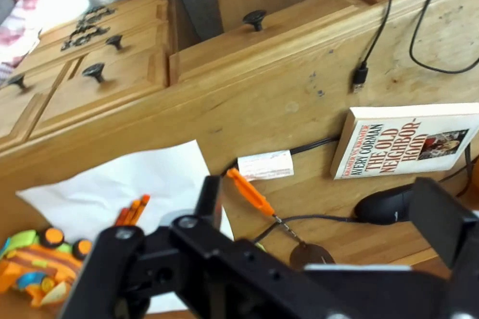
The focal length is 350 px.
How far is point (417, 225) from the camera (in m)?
0.154
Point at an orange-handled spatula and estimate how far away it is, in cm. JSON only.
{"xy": [251, 191], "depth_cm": 45.6}
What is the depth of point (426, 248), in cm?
63.9
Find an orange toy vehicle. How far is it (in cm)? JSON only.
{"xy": [42, 269], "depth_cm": 44.4}
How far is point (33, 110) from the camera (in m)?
0.462
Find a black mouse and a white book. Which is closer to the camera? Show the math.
Black mouse: pixel (383, 207), depth ≈ 51.6 cm
White book: pixel (412, 142), depth ≈ 44.3 cm
Comparison: 44.3 < 51.6
Closer: white book
